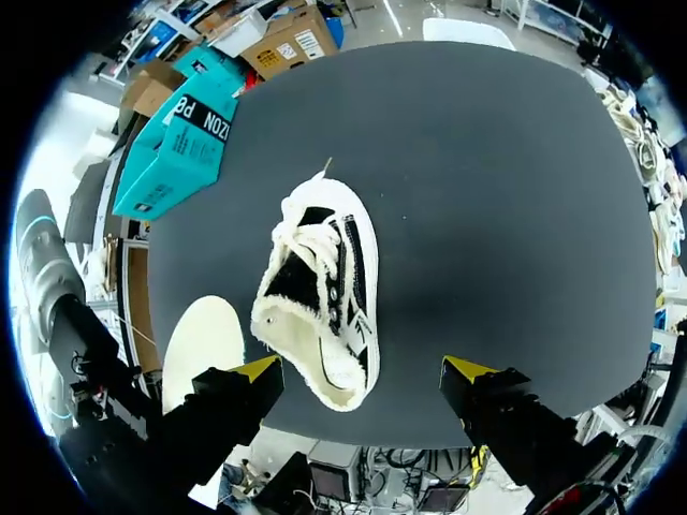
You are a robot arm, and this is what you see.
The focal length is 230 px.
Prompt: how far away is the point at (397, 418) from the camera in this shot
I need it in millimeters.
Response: 247 millimeters

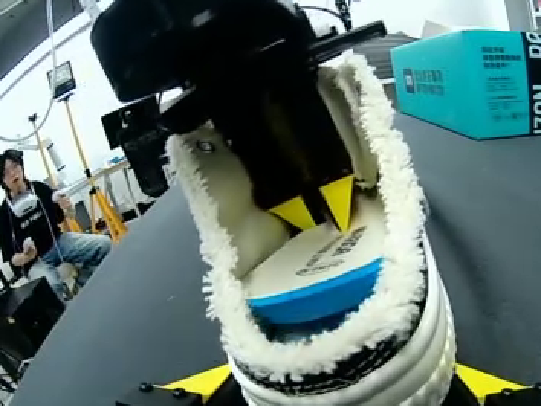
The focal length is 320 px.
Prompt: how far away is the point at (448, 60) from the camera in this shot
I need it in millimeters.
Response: 355 millimeters

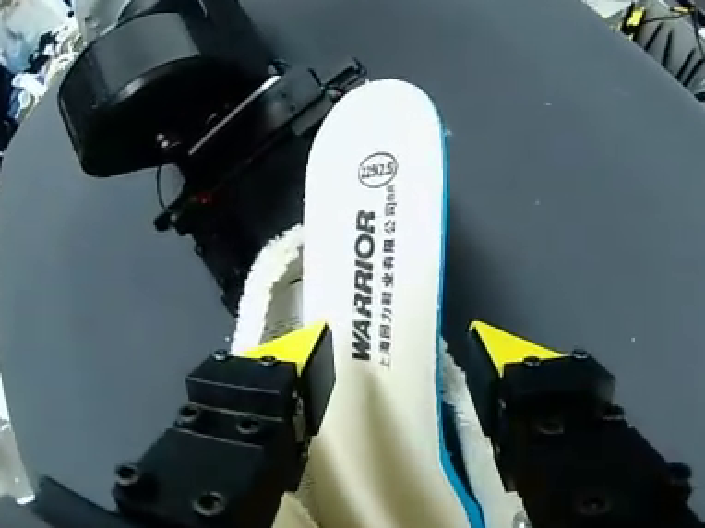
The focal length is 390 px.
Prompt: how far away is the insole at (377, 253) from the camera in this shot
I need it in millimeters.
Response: 113 millimeters

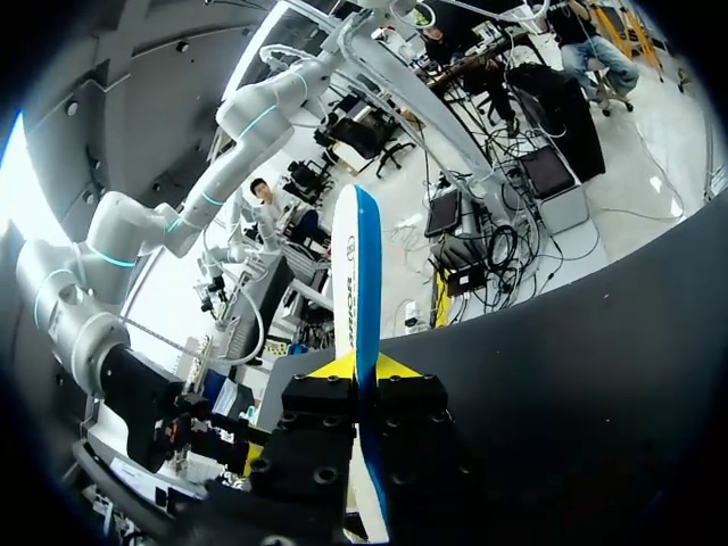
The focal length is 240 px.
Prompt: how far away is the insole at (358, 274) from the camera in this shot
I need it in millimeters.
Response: 96 millimeters

